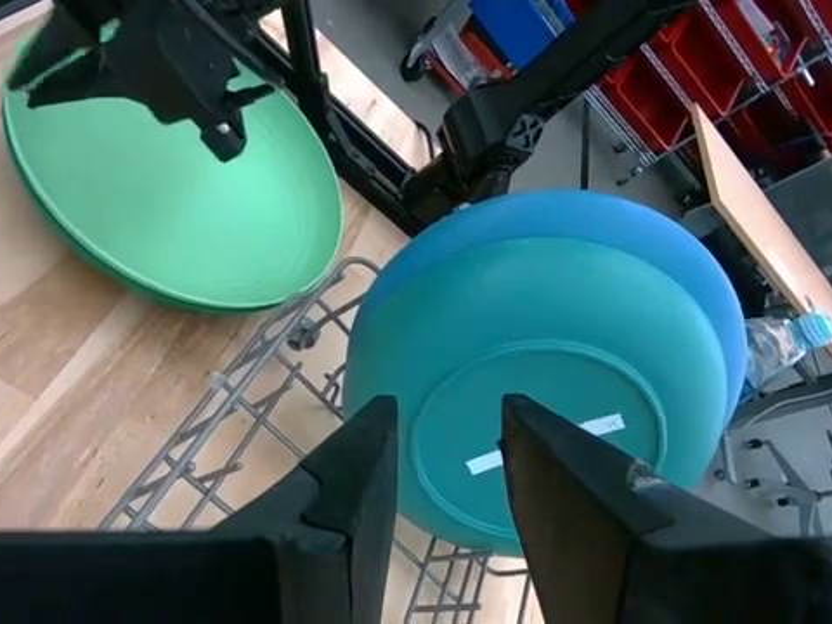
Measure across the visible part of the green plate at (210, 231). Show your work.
Physical span ≈ 23.1 cm
Edges: (34, 200), (339, 202)
Apparent span = √((339 − 34)² + (202 − 200)²) = 305 px
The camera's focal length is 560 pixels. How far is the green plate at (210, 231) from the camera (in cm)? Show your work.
Distance from the camera = focal length × physical span ÷ apparent span = 560 × 23.1 ÷ 305 = 42.4 cm
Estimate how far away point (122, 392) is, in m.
0.352
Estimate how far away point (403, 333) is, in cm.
32.4
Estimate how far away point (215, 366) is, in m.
0.401
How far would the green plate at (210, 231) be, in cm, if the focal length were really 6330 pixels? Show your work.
Distance from the camera = focal length × physical span ÷ apparent span = 6330 × 23.1 ÷ 305 = 479.4 cm
